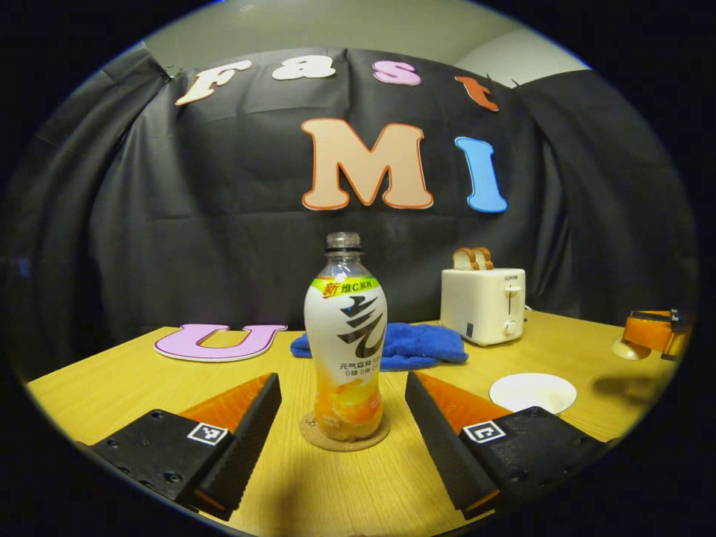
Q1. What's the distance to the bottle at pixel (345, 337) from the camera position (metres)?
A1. It's 0.150m away.

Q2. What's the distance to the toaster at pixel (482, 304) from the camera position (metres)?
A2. It's 0.423m away.

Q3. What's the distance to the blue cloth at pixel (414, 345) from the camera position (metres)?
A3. It's 0.401m away.

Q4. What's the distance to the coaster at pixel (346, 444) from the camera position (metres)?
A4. It's 0.171m away.

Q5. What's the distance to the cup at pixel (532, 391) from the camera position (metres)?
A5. It's 0.144m away.

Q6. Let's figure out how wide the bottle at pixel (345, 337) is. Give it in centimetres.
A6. Probably around 5.3cm.

